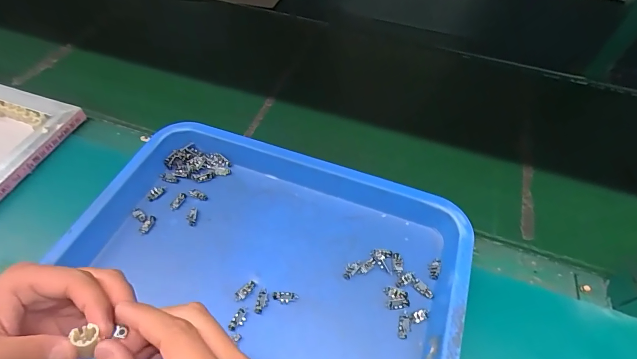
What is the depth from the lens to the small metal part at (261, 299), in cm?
38.3
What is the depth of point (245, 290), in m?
0.388
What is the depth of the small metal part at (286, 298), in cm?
38.7
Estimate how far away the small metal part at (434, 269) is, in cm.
41.5
